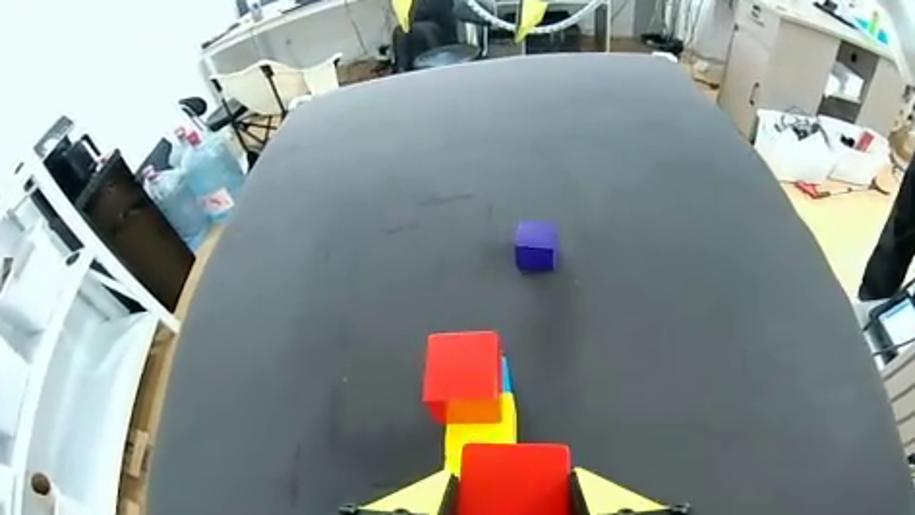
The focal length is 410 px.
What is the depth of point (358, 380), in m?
0.294
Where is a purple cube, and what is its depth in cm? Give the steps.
Location: (534, 235)
Opposite edges: (536, 221), (536, 270)
Apparent size = 270 - 221 = 49 px
Actual size: about 3.9 cm
Distance from the camera = focal length * actual size / apparent size = 410 * 3.9 / 49 = 32.6 cm
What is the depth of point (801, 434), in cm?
24.4
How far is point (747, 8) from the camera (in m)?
1.245
